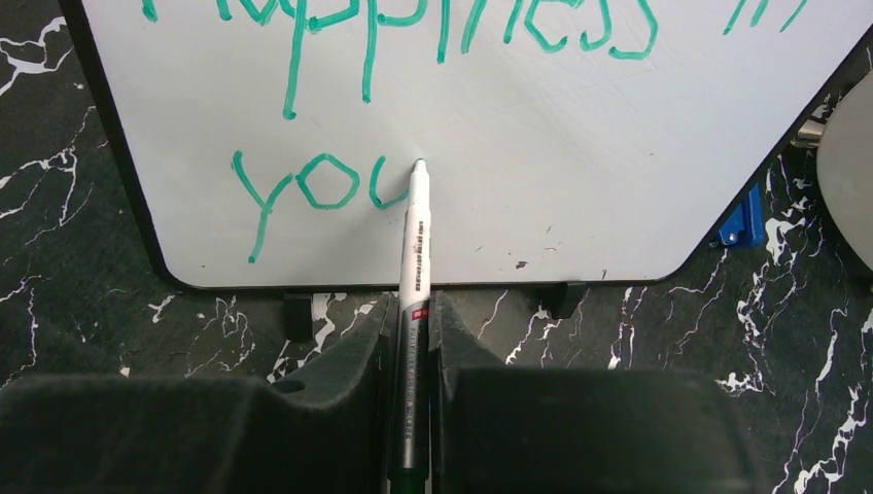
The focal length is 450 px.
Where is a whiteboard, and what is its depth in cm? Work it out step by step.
Position in the image: (592, 113)
Endpoints: (128, 144), (775, 144)
Apparent size = 775 - 128 = 647 px
Physical size: about 28.5 cm
Distance = focal length * physical size / apparent size = 450 * 28.5 / 647 = 19.8 cm
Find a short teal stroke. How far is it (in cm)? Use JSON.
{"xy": [265, 205], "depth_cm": 19.1}
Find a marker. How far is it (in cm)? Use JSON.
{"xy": [410, 431], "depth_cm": 11.0}
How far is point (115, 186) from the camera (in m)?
0.23
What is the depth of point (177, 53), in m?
0.14
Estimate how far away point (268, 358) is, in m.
0.24
